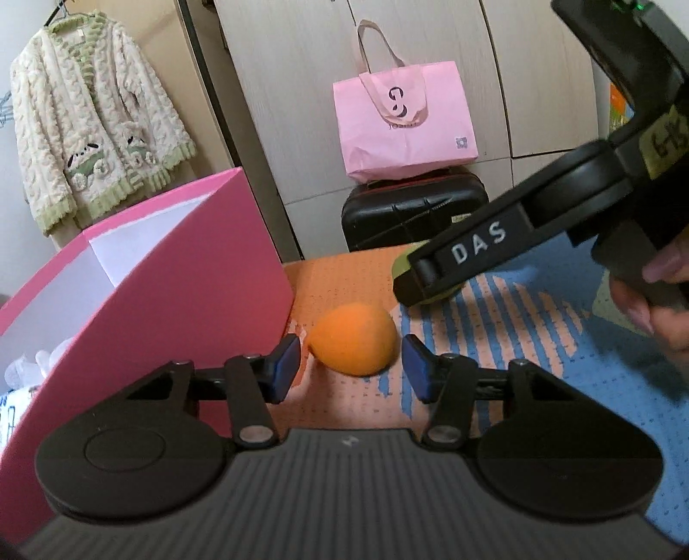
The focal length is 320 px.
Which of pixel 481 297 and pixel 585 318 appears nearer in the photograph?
pixel 585 318

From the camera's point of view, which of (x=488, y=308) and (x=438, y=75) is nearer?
(x=488, y=308)

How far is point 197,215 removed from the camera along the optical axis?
0.142 metres

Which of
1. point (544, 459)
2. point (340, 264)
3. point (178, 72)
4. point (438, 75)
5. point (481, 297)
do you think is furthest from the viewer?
point (178, 72)

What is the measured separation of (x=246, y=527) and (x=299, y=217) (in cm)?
95.2

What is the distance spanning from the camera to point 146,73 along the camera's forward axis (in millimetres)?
703

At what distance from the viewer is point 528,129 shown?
757 mm

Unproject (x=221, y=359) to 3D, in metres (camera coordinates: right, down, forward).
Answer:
(-0.061, 0.045, 0.143)

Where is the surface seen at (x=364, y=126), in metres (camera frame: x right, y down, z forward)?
(0.038, -0.323, 0.699)

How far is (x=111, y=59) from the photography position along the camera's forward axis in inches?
24.01

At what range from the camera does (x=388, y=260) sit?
0.261 m

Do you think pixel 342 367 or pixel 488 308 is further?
pixel 488 308

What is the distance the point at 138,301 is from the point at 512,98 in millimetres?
940

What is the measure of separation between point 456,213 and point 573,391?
65.1 cm

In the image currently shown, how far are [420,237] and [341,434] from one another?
677 mm

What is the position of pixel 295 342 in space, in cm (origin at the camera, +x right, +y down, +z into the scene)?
(-2.3, 3.4, 13.8)

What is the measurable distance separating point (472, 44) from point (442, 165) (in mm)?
367

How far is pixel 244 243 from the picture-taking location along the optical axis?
0.187 metres

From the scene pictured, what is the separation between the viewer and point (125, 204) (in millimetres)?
725

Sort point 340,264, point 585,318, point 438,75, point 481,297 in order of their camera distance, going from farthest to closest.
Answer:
1. point 438,75
2. point 340,264
3. point 481,297
4. point 585,318

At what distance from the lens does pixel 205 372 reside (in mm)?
94

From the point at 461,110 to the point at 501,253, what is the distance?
681 mm

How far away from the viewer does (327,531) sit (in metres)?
0.037
